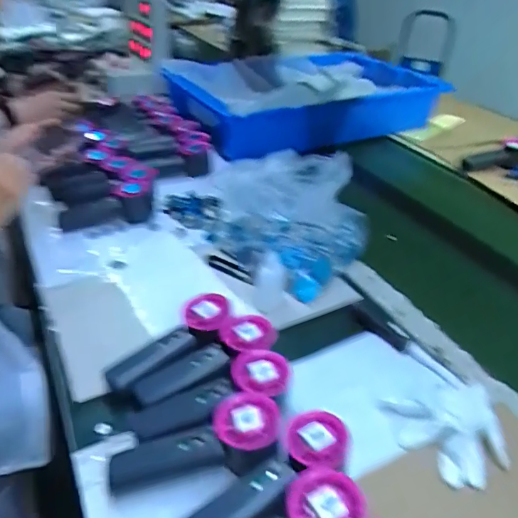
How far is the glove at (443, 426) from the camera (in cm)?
45.8
